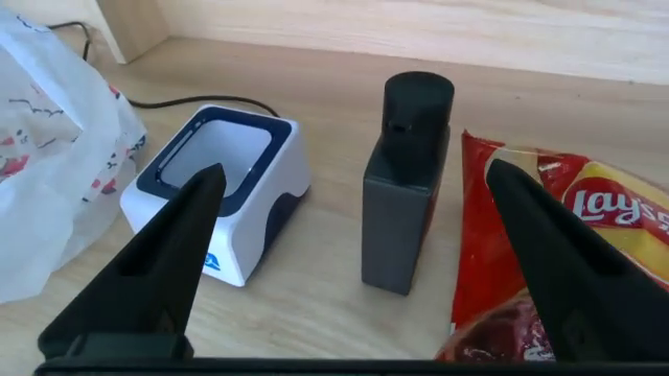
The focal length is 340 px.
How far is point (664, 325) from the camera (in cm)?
6.4
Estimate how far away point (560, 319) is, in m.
0.081
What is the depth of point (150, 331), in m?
0.069
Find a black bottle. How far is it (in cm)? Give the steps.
Pixel: (405, 166)
Edge pixels: (365, 171), (438, 188)
Size in the image = √((438 − 365)² + (188 − 171)²) = 75 px
Real size ≈ 3.6 cm
Depth = focal length × real size ÷ size in the image = 340 × 3.6 ÷ 75 = 16.3 cm
